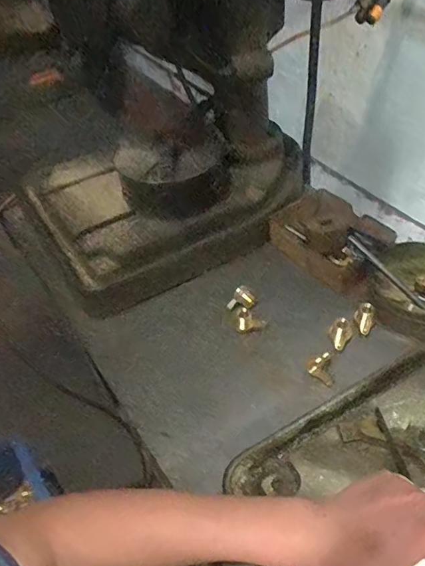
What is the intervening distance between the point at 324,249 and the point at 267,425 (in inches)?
12.08

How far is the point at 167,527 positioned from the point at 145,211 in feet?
1.809

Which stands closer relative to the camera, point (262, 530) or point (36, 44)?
point (262, 530)

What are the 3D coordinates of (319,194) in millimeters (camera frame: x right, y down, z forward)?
(184, -149, 799)

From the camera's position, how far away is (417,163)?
1.347 metres

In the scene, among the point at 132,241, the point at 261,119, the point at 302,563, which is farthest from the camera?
the point at 261,119

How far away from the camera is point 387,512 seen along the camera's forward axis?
309 millimetres

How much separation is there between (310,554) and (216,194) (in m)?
0.563

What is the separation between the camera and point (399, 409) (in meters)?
0.440

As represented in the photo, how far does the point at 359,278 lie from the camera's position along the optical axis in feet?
2.282

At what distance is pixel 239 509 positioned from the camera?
0.330 metres

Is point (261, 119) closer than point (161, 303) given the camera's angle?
No

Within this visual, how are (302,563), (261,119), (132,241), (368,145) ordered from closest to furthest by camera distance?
(302,563) < (132,241) < (261,119) < (368,145)

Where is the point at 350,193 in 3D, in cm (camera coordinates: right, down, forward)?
(50.6, -32.3, 169.5)

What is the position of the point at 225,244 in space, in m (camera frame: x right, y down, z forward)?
(0.022, -0.062, 0.777)

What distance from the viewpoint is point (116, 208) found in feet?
2.729

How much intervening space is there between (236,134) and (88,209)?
0.287m

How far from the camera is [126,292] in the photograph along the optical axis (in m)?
0.747

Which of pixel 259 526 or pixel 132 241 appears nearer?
pixel 259 526

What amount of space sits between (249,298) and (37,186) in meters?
0.537

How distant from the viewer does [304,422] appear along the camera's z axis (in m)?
0.502

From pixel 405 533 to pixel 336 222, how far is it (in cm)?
51.4

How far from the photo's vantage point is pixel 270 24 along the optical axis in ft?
2.575
